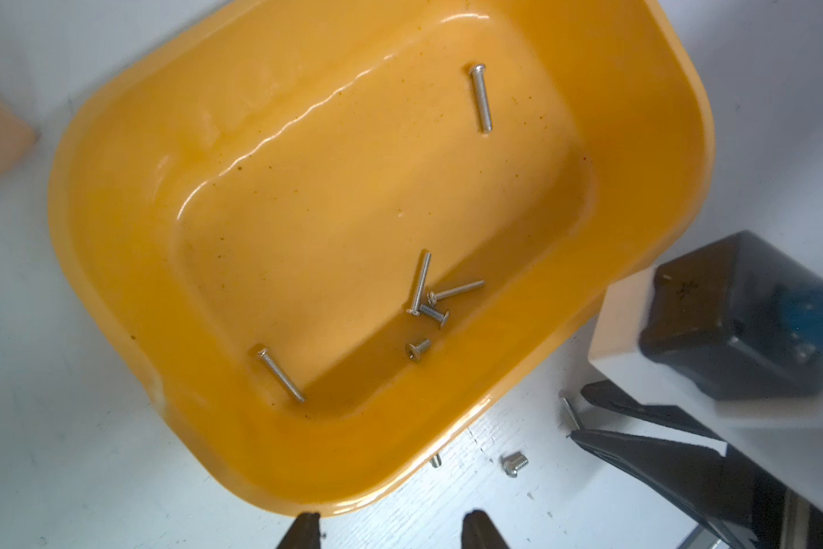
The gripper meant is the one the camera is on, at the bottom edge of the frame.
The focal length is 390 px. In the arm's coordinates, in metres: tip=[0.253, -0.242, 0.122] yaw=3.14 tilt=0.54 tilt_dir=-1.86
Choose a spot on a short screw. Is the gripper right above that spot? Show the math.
Short screw: at (415, 351)
Where the gripper would land: (369, 449)
Error right in the picture ≈ 0.027 m
Error up in the picture ≈ 0.035 m
Picture right, in the arm's axes = (cos(yaw), sin(yaw)) = (cos(3.14), sin(3.14)) = (-1.000, 0.002)
Picture up, in the arm's axes = (-sin(yaw), cos(yaw)) = (-0.002, -1.000)
Move = error right × picture right + error up × picture up = 0.027 × (-1.000, 0.002) + 0.035 × (-0.002, -1.000) = (-0.027, -0.035) m
Goal = tip + move = (0.253, -0.242) + (-0.027, -0.035) = (0.226, -0.277) m
Distance to move = √((-0.027)² + (-0.035)²) = 0.044 m
Lined up (within 0.02 m)? 0.044 ≥ 0.02, so no
